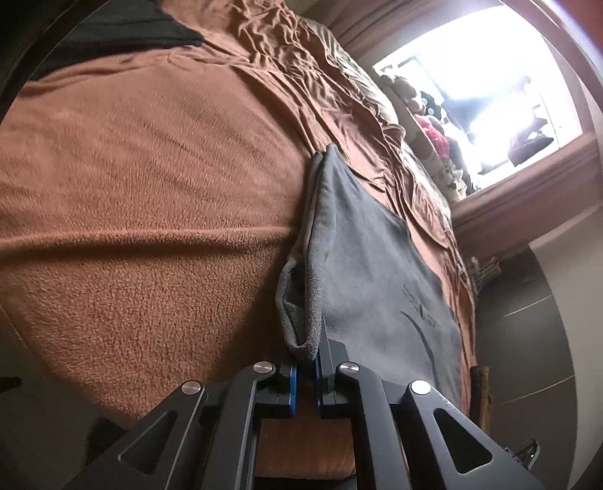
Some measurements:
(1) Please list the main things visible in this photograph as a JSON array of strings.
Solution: ["black gripper", "grey cloth", "reddish-brown fabric covering", "bright window", "pile of assorted items by the window", "dark fabric in the upper left corner"]
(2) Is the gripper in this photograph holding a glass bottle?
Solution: No, it is not.
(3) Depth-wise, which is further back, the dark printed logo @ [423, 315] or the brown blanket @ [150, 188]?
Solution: That's the dark printed logo.
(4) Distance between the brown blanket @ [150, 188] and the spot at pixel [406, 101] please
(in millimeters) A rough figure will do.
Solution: 1696 millimeters or so.
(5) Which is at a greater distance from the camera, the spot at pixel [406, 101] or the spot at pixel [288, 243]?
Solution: Probably the spot at pixel [406, 101].
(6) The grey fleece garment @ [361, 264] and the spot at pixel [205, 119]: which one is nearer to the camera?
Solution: The spot at pixel [205, 119] is in front.
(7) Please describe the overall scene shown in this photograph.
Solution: A black two-fingered gripper is positioned at a grey cloth that lies on a broad surface covered in wrinkled, reddish-brown fabric. In the background, a bright window lights the room, and assorted soft-looking items are gathered near it.
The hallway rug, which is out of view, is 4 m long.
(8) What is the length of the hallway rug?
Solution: The hallway rug is 4 m long.
